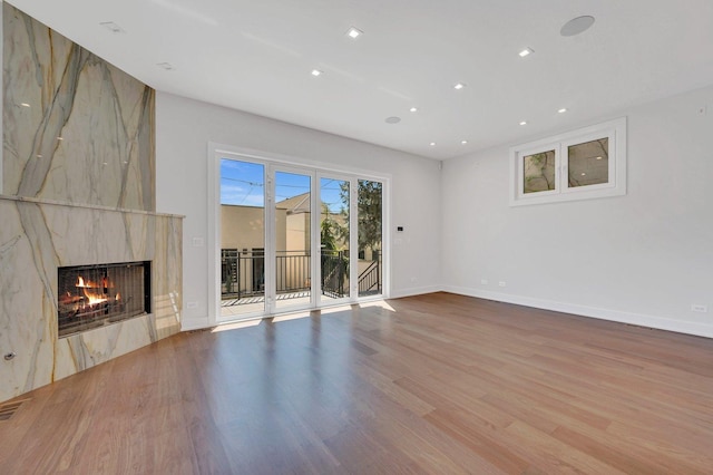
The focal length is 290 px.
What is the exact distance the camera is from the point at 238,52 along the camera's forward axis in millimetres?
2895

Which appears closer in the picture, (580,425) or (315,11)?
(580,425)

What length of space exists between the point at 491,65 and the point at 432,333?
3205 millimetres

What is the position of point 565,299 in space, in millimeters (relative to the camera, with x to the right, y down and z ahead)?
(3506, 1038, 4805)

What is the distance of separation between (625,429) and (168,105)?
545 centimetres

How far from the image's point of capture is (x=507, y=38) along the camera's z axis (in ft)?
8.80

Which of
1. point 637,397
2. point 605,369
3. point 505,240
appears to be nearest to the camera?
point 637,397

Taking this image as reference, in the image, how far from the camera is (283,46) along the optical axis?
279 centimetres

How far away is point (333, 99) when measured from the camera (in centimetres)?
385

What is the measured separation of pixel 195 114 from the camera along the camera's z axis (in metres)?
3.92

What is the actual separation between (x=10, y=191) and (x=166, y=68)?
186cm

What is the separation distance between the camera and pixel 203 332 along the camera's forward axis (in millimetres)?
3711

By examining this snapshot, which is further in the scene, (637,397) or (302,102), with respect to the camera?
(302,102)

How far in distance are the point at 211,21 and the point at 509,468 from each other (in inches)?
151

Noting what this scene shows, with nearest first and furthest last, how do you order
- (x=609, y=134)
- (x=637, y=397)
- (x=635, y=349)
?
1. (x=637, y=397)
2. (x=635, y=349)
3. (x=609, y=134)

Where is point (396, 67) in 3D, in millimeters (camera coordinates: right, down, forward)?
(433, -1859, 3133)

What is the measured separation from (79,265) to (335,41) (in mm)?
3273

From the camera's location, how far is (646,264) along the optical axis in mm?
4004

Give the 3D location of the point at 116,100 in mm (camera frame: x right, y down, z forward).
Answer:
(-2775, -1577, 3309)

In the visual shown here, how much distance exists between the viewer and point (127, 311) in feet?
10.7

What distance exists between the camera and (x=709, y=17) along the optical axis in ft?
7.84

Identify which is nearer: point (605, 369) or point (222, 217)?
point (605, 369)

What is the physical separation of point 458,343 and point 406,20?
3.32 m
